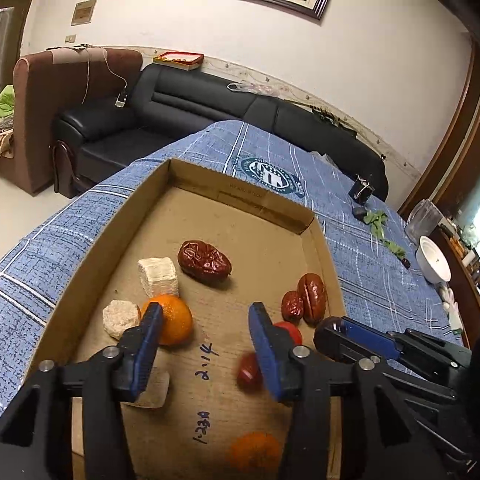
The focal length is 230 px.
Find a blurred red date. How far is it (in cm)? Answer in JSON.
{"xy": [249, 371], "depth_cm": 13.1}
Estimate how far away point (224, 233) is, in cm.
24.1
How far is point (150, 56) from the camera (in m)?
1.218
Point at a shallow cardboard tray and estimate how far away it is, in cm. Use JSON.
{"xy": [148, 192], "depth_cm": 22.0}
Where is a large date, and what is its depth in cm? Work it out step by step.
Position in the image: (205, 261)
Endpoints: (179, 248), (228, 276)
Size in the image = sqrt((228 - 179)^2 + (276 - 248)^2) = 56 px
True size: about 4.4 cm
Depth = focal length * true size / size in the image = 230 * 4.4 / 56 = 18.1 cm
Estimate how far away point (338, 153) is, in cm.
111.3
